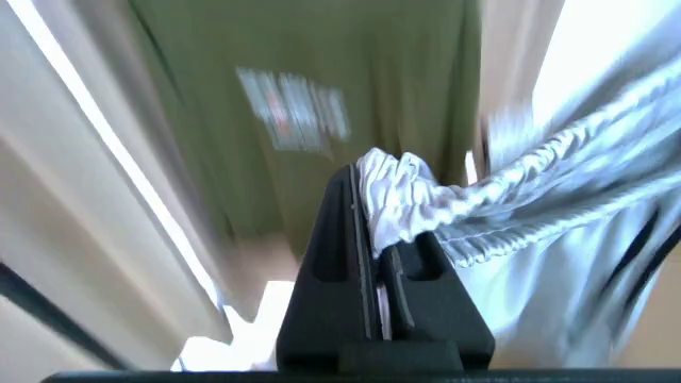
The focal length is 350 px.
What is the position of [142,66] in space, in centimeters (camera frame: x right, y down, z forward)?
(-26.8, -17.2, 48.5)

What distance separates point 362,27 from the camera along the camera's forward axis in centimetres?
35.3

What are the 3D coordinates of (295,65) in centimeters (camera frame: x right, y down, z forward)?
(-4.7, -14.7, 41.2)

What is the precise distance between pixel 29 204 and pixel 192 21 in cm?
37.5

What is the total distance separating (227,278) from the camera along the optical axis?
791 millimetres

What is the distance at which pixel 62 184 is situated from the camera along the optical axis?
530 millimetres

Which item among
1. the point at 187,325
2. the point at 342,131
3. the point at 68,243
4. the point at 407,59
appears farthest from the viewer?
the point at 187,325

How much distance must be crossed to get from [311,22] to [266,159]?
0.230m

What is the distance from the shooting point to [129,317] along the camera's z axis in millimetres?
733

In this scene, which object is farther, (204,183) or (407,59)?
(204,183)

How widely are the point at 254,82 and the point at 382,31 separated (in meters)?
0.180

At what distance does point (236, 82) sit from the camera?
45.6 cm

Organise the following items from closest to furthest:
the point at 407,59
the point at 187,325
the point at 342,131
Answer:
1. the point at 407,59
2. the point at 342,131
3. the point at 187,325

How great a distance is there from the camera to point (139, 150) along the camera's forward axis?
521 millimetres

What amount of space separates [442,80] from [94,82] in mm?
424

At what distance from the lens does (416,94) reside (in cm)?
37.8

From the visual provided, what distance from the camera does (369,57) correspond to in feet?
1.224

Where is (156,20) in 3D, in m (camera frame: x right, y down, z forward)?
(-0.220, -0.209, 0.431)

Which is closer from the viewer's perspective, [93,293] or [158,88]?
[158,88]

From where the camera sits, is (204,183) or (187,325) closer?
(204,183)

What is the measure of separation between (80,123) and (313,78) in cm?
31.8

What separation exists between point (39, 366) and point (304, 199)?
59.5 centimetres

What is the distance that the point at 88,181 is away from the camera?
52.9cm
